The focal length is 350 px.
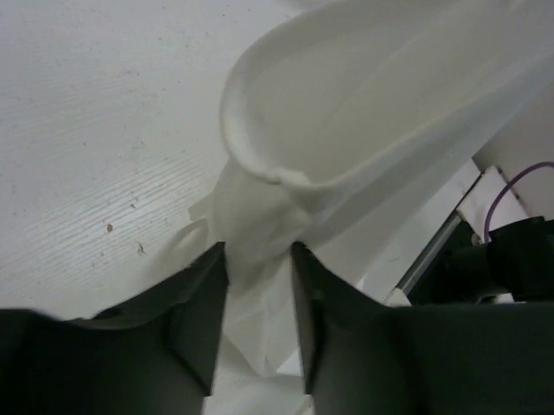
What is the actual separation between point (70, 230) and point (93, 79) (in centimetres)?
13.2

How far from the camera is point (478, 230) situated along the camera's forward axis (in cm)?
52.0

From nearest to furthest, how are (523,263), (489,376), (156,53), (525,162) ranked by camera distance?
1. (489,376)
2. (156,53)
3. (523,263)
4. (525,162)

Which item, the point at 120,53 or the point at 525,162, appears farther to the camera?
the point at 525,162

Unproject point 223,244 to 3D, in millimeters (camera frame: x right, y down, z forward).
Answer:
(-22, 15, 142)

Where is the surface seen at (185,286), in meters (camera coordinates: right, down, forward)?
(-0.025, 0.022, 0.093)

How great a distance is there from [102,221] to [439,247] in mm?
401

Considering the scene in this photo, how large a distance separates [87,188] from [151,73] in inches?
5.11

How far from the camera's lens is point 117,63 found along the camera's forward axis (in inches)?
11.84

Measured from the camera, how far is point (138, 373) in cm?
5.5

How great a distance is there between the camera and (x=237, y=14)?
1.342 ft

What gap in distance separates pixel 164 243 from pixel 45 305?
8.8 centimetres

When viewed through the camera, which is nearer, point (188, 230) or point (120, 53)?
point (188, 230)

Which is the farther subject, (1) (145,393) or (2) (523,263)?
(2) (523,263)

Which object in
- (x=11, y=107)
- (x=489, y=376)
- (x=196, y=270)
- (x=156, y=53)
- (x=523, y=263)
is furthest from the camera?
(x=523, y=263)

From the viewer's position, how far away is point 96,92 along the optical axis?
282 mm

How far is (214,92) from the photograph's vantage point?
349 millimetres

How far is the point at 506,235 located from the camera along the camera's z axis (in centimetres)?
36.7

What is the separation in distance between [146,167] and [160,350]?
0.247 m

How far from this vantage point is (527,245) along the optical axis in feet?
1.142

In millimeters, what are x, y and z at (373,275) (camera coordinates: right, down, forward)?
(105, 75, 379)

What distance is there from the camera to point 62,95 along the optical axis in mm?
266

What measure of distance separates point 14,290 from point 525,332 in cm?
26.0
